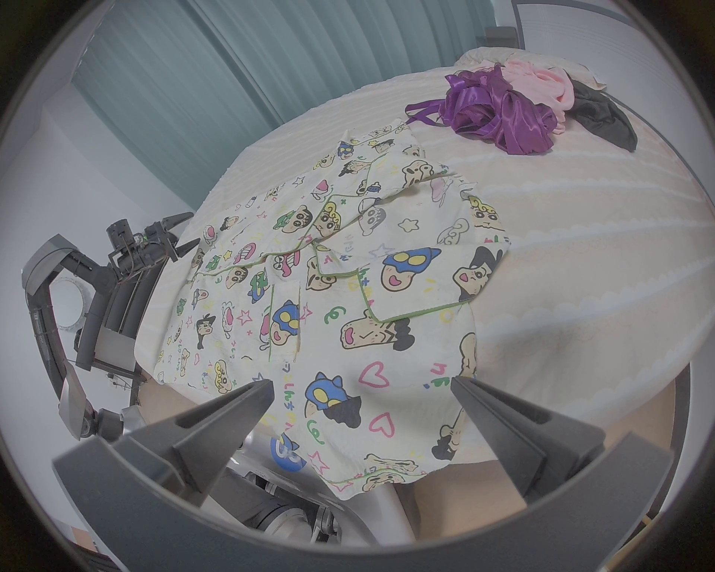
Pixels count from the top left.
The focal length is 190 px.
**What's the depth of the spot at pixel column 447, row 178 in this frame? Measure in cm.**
19.4 centimeters

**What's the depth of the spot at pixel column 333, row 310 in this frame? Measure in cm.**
18.3 centimeters

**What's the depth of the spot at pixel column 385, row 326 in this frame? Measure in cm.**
15.3 centimeters

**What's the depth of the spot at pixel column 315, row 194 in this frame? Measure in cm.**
29.4 centimeters

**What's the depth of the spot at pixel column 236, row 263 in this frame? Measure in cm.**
30.5 centimeters

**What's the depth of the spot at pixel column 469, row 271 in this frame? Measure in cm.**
14.2 centimeters

